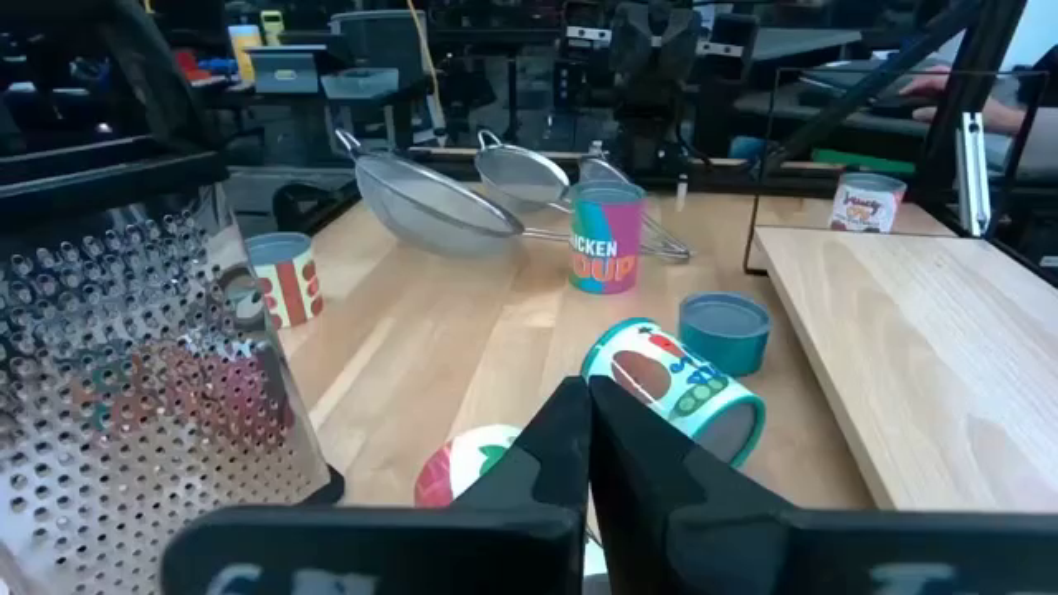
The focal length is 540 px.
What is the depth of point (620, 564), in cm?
7.8
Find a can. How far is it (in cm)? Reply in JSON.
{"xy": [711, 407], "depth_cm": 25.8}
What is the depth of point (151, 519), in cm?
20.8
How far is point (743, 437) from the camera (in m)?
0.29
